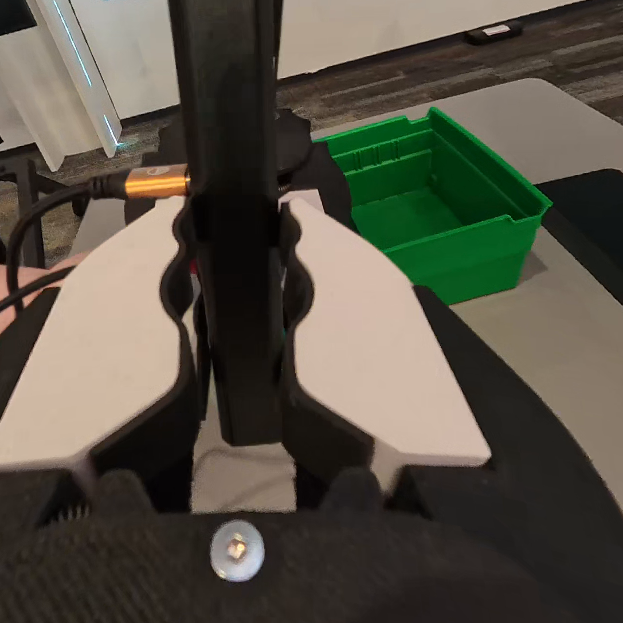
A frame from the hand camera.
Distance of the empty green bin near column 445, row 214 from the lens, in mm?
From the lens, the empty green bin near column 445, row 214 is about 551 mm away.
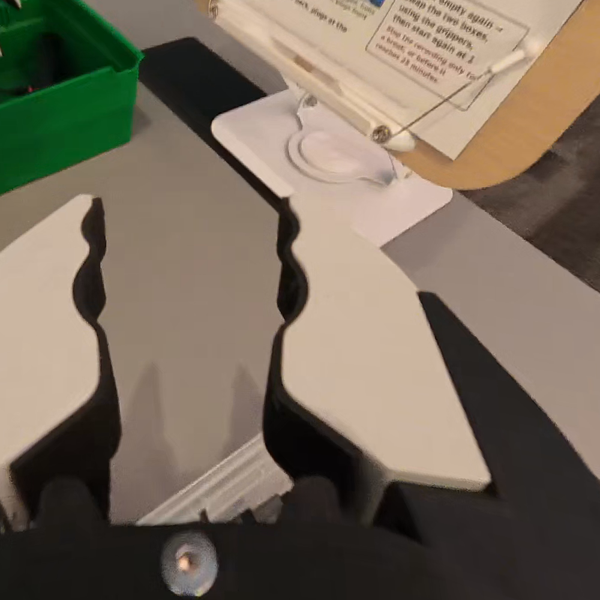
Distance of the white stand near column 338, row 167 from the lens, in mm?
From the lens, the white stand near column 338, row 167 is about 495 mm away.
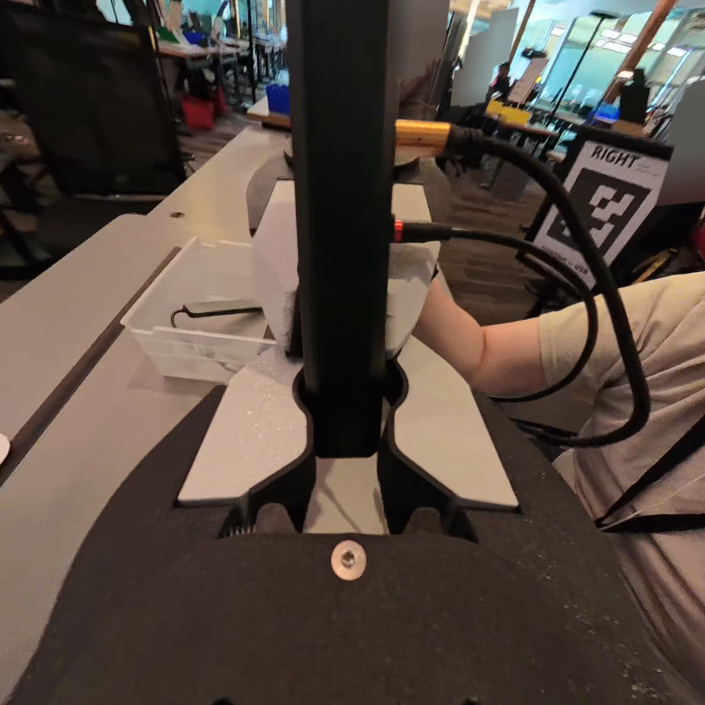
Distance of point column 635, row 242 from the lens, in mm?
From the lens, point column 635, row 242 is about 602 mm away.
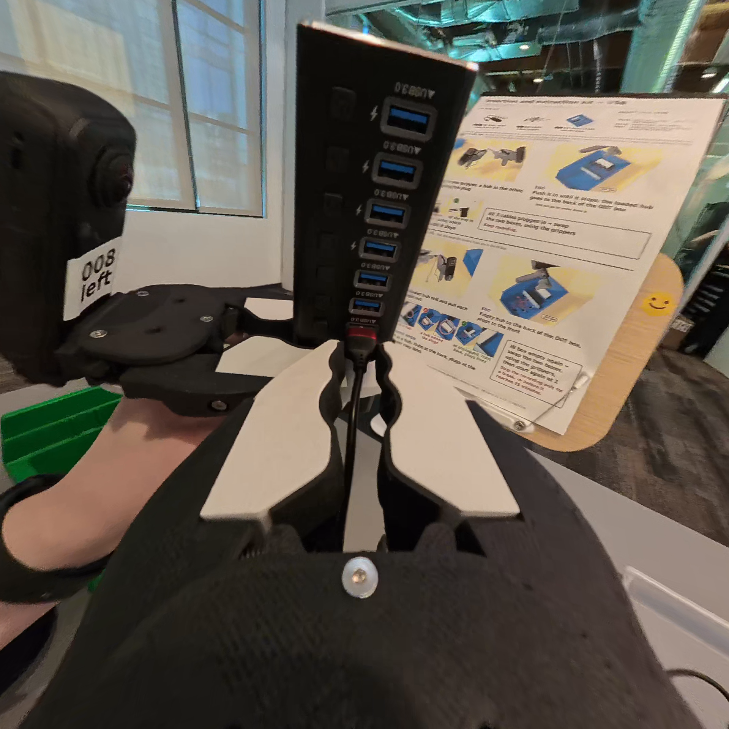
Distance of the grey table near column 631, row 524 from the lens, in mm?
From the lens, the grey table near column 631, row 524 is about 428 mm away.
